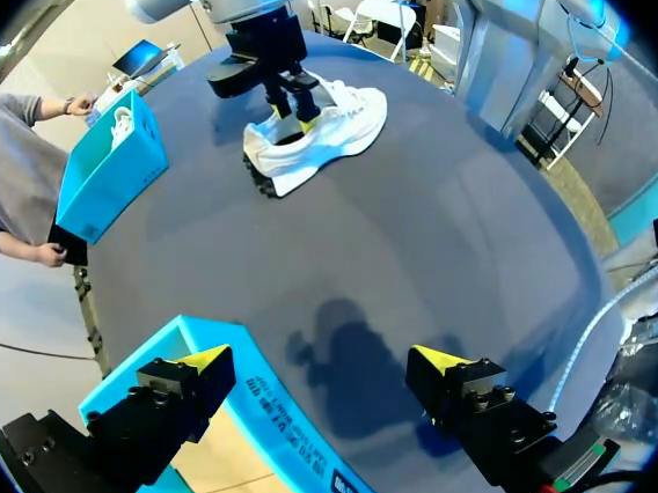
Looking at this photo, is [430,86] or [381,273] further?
[430,86]

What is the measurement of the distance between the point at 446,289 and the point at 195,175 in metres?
0.501

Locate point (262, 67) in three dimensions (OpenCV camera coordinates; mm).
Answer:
(-69, -193, 204)

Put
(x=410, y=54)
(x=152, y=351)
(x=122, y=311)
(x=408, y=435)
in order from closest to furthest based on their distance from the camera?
(x=152, y=351)
(x=408, y=435)
(x=122, y=311)
(x=410, y=54)

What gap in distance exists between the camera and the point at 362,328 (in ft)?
1.015

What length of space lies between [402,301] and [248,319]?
217 mm

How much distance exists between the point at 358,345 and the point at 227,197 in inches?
12.80

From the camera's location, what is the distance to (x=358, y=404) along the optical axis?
0.894 feet

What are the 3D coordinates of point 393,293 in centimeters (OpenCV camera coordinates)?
(8.8, 6.3, 32.2)

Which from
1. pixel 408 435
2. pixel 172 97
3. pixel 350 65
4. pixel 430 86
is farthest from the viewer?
pixel 172 97

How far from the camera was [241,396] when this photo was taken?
186mm

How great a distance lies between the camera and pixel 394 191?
0.378m

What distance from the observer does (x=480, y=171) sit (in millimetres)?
381

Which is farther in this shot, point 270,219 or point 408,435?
point 270,219

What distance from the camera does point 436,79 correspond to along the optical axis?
1646mm

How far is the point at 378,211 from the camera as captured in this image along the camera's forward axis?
0.367 m

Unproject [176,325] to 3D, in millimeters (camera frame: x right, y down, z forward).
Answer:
(-142, 73, 188)

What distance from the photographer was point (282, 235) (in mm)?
366

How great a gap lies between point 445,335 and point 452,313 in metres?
0.033

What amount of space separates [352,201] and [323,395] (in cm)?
28.5

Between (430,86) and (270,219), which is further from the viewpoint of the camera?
(430,86)

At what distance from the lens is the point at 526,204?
35.1cm

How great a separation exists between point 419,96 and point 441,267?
1.328ft
